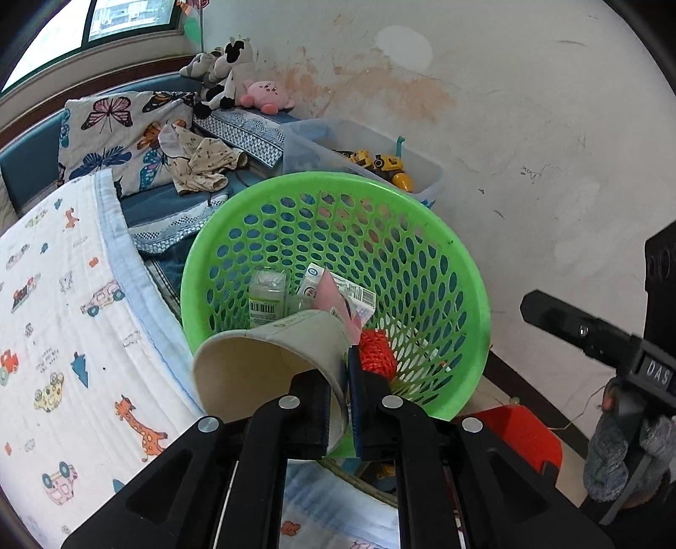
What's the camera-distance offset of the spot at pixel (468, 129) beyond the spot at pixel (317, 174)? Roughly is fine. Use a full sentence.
From the viewpoint, the spot at pixel (468, 129) is farther than the spot at pixel (317, 174) by approximately 13 inches.
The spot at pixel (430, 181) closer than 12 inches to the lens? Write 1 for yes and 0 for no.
0
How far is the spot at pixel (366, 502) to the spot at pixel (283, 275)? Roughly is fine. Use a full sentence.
A straight line from the spot at pixel (366, 502) to the spot at pixel (283, 275) would be 10 inches long.
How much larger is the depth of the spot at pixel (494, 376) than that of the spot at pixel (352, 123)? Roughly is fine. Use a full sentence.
The offset in depth of the spot at pixel (494, 376) relative to the spot at pixel (352, 123) is 9 inches.
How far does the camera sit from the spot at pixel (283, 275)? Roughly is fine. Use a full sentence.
Looking through the camera, the spot at pixel (283, 275) is about 12 inches away.
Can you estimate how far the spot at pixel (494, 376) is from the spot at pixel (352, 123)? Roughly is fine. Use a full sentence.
The vector from the spot at pixel (352, 123) to the spot at pixel (494, 376) has a length of 47 inches.
